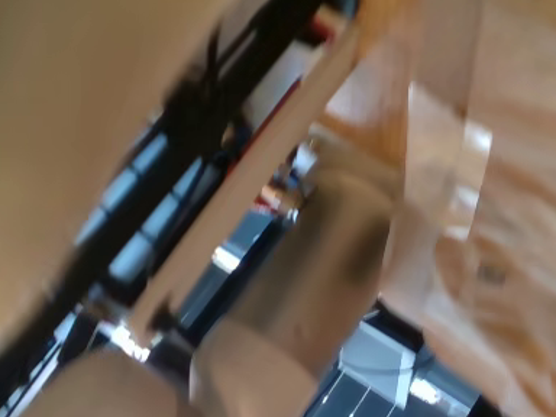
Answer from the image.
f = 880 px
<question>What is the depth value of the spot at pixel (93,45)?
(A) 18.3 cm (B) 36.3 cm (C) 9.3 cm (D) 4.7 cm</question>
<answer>(A)</answer>
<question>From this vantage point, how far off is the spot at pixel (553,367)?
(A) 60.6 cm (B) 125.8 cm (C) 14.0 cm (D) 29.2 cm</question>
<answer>(A)</answer>
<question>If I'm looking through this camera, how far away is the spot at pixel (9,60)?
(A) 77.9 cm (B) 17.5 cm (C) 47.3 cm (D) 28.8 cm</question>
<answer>(B)</answer>
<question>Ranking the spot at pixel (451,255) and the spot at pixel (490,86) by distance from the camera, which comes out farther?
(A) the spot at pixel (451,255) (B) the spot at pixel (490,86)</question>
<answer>(A)</answer>
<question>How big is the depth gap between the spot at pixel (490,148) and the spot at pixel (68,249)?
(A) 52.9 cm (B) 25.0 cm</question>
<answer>(B)</answer>
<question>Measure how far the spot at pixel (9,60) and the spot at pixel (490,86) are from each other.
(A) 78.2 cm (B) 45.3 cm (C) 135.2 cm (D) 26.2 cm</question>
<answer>(D)</answer>
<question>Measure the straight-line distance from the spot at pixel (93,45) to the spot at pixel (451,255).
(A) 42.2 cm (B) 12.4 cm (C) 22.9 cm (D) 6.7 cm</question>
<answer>(A)</answer>
